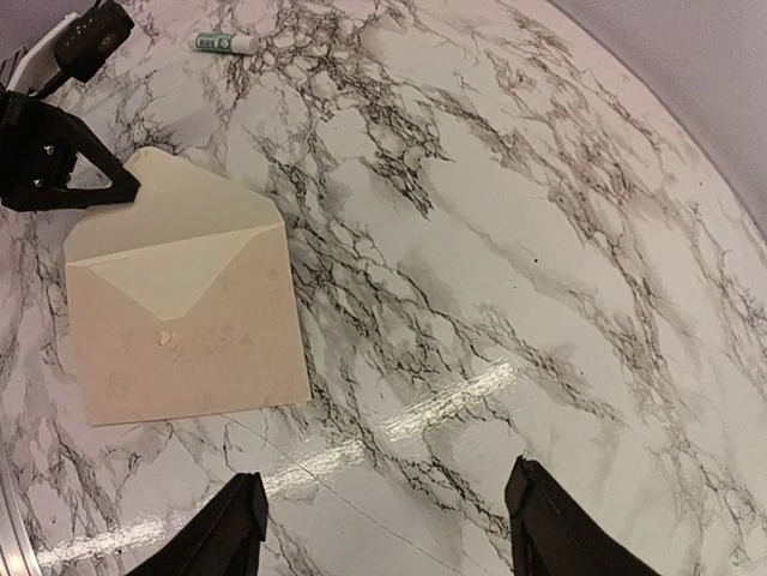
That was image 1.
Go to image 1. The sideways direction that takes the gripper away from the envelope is right.
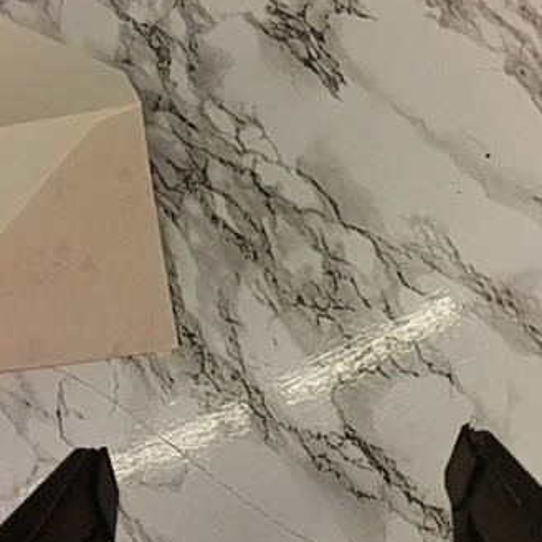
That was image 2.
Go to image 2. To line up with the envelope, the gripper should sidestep left.
